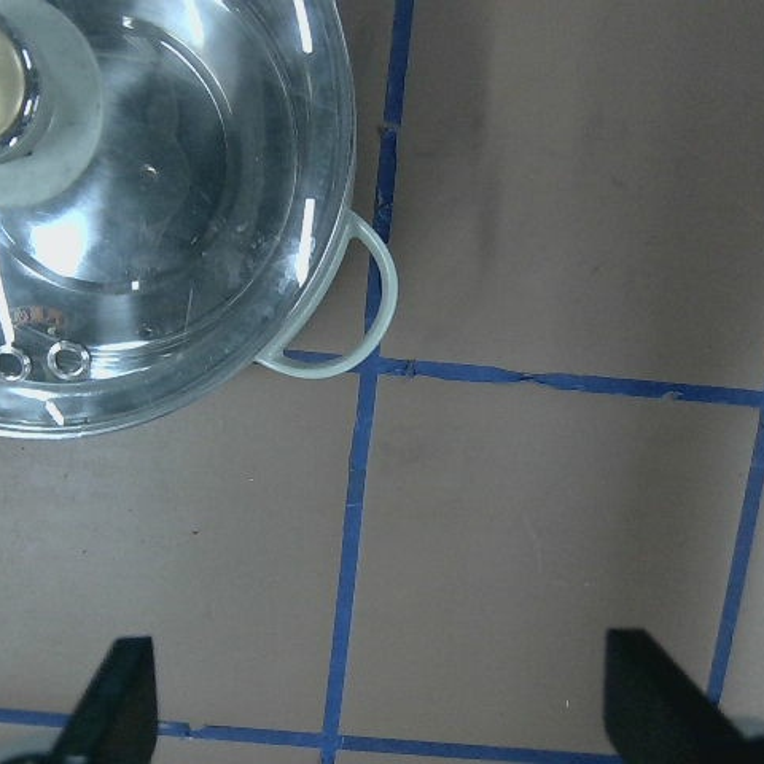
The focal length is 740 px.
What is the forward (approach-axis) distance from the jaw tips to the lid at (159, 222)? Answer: Around 16.7 cm forward.
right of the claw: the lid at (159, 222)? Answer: Nope.
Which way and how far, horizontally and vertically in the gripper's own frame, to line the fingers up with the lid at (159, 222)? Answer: Move 8.0 cm left and 10.8 cm up.
